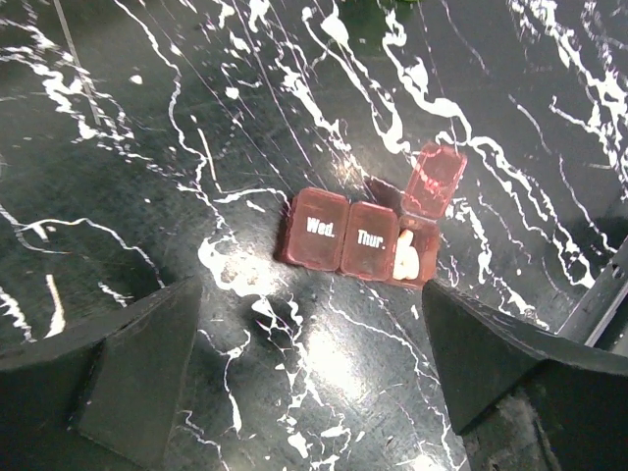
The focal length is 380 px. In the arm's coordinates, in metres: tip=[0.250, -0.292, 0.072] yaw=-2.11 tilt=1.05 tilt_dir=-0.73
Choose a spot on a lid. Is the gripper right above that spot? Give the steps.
Lid: at (439, 167)
Where the gripper would land: (275, 290)
Gap right in the picture ~ 0.081 m
Gap up in the picture ~ 0.067 m
Picture right, in the arm's axes = (cos(yaw), sin(yaw)) = (cos(-2.11), sin(-2.11)) = (-0.513, -0.858)
Picture up, in the arm's axes = (-sin(yaw), cos(yaw)) = (0.858, -0.513)
Move = gap right * picture right + gap up * picture up = 0.081 * (-0.513, -0.858) + 0.067 * (0.858, -0.513) = (0.016, -0.104) m
New position = tip + move = (0.250, -0.292) + (0.016, -0.104) = (0.266, -0.396) m
Length of the move = sqrt(0.016**2 + (-0.104)**2) = 0.105 m
Lined up (within 0.02 m)? 0.105 >= 0.02, so no
